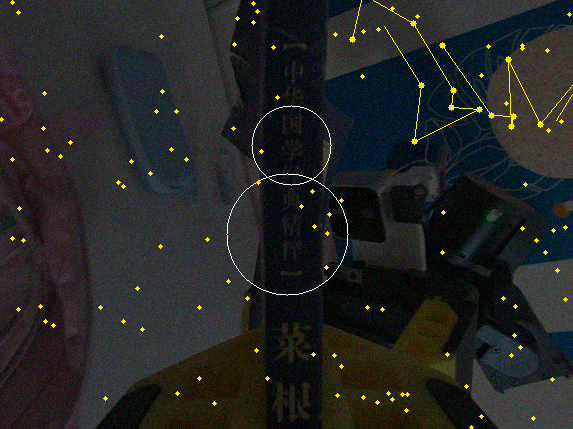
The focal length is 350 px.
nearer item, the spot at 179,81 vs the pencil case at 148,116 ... The pencil case at 148,116
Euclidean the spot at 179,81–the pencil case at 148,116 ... 15.6 centimetres
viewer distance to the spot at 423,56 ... 62.8 centimetres
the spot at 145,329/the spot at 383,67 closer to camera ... The spot at 145,329
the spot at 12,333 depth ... 21.0 centimetres
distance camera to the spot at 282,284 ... 5.4 centimetres
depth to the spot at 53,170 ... 26.8 centimetres
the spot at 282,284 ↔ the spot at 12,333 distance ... 23.4 centimetres
